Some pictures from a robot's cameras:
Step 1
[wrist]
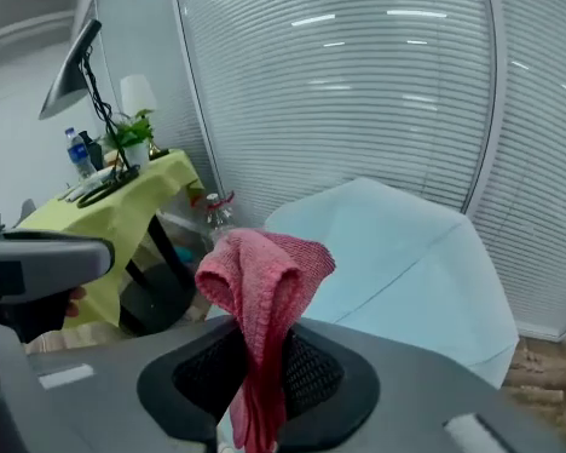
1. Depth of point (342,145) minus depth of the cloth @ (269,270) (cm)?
53.3
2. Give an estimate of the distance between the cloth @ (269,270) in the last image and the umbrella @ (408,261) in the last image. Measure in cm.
34.1
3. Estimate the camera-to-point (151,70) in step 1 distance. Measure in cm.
72.9
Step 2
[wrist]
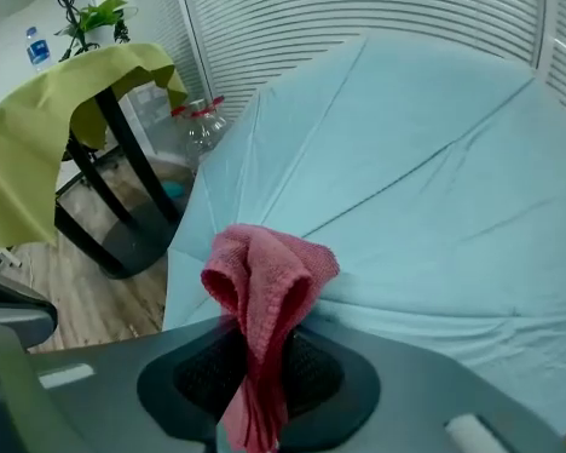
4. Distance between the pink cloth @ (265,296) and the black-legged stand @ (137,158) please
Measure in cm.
88.4
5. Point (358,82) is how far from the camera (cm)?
16.5
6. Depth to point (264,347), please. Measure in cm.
8.0
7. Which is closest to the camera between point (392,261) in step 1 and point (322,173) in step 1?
point (392,261) in step 1
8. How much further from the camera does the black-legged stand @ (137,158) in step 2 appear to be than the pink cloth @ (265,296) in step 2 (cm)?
53.7
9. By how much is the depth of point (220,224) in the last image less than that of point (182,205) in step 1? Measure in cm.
125.1
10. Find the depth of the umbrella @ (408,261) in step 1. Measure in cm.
31.5
